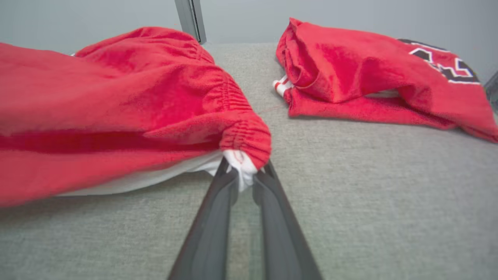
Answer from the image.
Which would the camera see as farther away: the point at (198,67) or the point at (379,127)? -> The point at (379,127).
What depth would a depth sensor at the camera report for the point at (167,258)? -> Approx. 0.101 m.
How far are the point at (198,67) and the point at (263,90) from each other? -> Approx. 0.085 m.
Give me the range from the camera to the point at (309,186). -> Approx. 0.127 m.
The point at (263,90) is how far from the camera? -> Approx. 0.195 m.
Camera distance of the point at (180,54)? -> Approx. 0.146 m.
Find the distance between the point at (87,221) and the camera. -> Approx. 0.113 m.
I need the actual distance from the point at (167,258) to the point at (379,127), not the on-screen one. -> Approx. 0.183 m.
